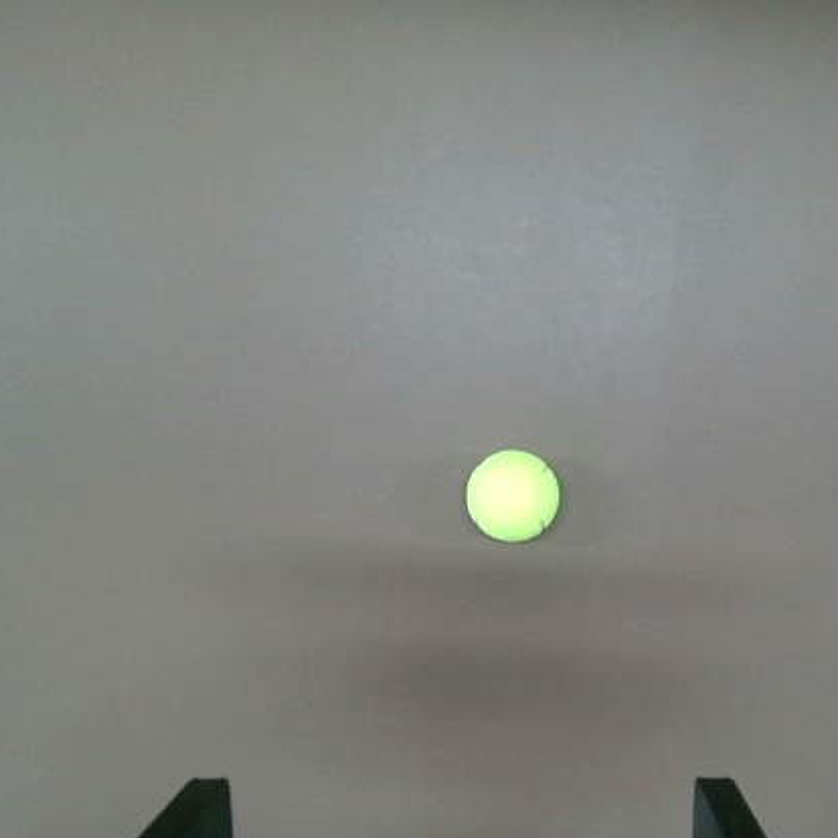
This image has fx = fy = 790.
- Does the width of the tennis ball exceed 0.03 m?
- yes
